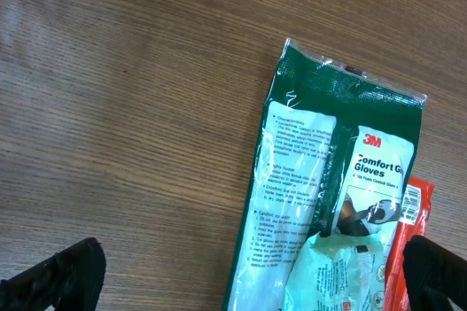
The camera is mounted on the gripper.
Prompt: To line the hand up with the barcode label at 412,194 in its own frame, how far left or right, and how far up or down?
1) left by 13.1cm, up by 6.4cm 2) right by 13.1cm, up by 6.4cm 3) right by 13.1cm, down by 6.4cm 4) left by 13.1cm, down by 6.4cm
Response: 3) right by 13.1cm, down by 6.4cm

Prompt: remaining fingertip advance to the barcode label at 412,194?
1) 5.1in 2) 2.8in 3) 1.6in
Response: 1) 5.1in

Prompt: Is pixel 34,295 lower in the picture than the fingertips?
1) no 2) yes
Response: 2) yes

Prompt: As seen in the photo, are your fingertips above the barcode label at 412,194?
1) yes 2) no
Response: 2) no

